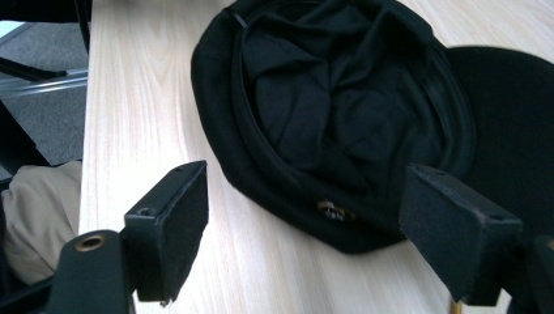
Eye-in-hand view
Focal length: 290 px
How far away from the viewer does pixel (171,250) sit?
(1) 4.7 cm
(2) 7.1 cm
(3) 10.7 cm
(2) 7.1 cm
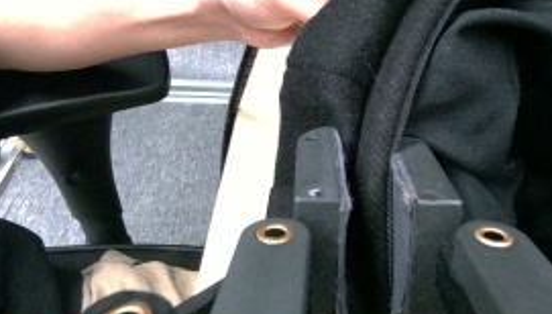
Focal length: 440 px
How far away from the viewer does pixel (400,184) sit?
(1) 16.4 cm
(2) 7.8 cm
(2) 7.8 cm
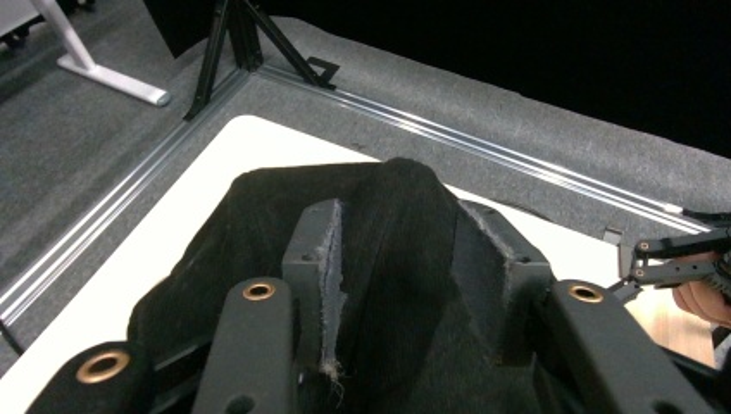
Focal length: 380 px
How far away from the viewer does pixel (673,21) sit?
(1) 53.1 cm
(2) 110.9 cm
(2) 110.9 cm
